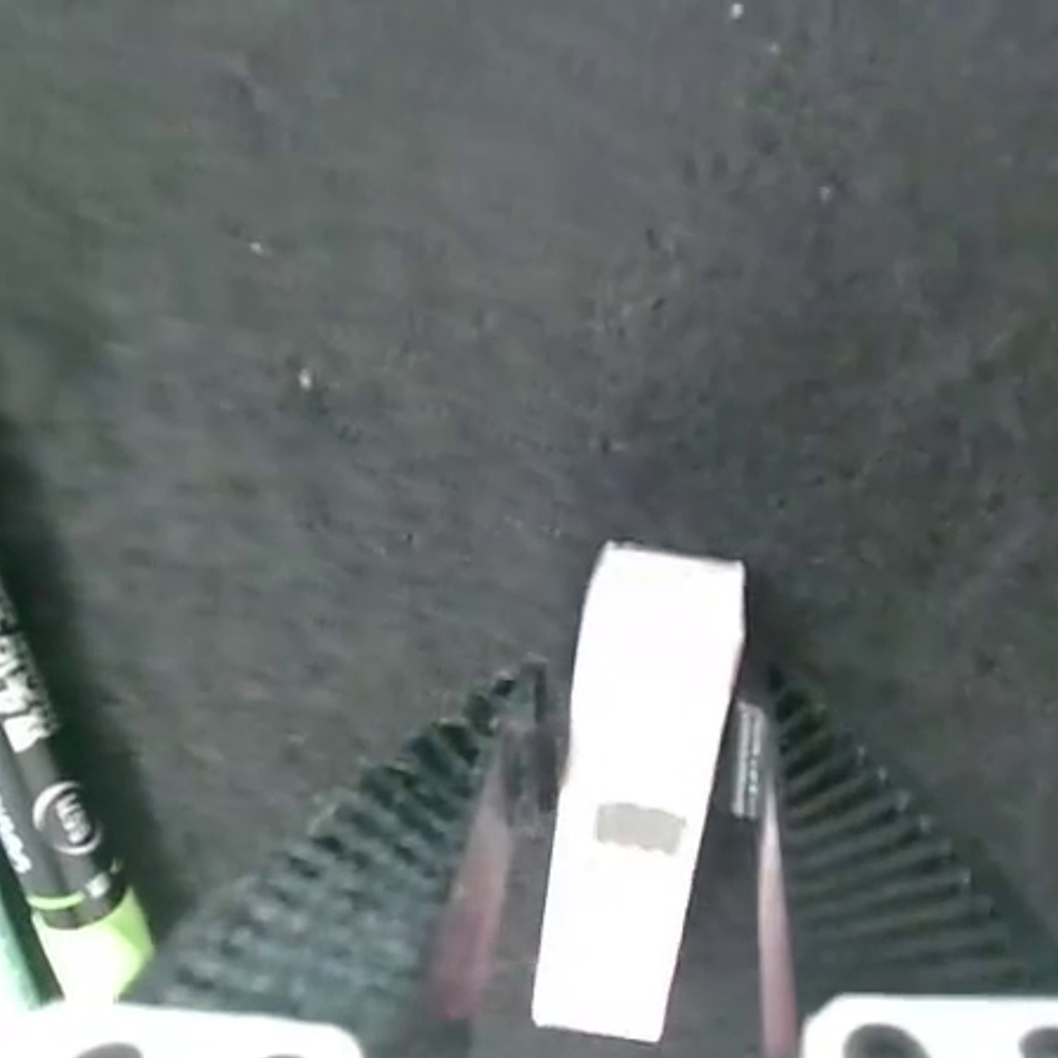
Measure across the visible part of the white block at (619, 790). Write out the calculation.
Physical span ~ 1.7 cm
Opposite edges: (563, 781), (707, 805)
Span in pixels = sqrt((707 - 563)**2 + (805 - 781)**2) = 146 px
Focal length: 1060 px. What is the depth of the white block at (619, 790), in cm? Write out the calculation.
Depth = focal length * physical span / span in pixels = 1060 * 1.7 / 146 = 12.3 cm
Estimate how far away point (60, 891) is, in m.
0.14
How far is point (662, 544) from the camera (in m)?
0.12
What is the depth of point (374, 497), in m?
0.12
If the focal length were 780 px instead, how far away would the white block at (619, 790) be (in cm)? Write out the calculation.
Depth = focal length * physical span / span in pixels = 780 * 1.7 / 146 = 9.1 cm
